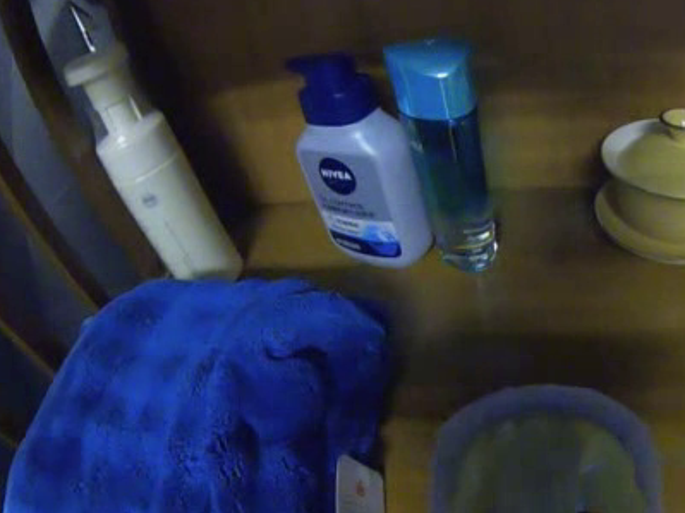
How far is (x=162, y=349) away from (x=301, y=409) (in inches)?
3.41

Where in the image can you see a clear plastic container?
(543, 467)

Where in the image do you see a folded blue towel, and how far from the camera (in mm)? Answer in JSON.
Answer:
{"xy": [194, 458], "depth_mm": 192}

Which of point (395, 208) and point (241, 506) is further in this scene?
point (395, 208)

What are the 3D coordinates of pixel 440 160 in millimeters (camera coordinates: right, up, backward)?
(43, 51, -255)

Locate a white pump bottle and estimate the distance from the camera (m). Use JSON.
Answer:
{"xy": [151, 165], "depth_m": 0.301}

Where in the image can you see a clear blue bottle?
(450, 158)

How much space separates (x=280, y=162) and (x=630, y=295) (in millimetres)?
252

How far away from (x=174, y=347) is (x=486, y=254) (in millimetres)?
171

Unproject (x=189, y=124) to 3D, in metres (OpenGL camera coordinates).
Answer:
(-0.115, 0.107, -0.385)

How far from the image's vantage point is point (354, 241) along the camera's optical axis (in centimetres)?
32.6

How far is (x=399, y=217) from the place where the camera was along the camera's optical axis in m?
0.29

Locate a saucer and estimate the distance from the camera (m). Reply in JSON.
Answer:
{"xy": [672, 254], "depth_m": 0.253}

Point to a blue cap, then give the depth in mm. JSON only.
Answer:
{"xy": [333, 91], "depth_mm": 256}

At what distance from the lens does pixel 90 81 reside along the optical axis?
262 millimetres

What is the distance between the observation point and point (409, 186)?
0.930ft

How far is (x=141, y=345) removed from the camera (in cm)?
25.4

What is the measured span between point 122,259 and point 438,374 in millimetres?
207

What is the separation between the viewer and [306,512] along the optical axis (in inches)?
6.74

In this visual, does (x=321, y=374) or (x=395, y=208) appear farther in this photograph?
(x=395, y=208)

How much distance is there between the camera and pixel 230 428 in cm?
19.1

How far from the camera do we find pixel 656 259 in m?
0.26

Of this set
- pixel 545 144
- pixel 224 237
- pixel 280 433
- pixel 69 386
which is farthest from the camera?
pixel 224 237
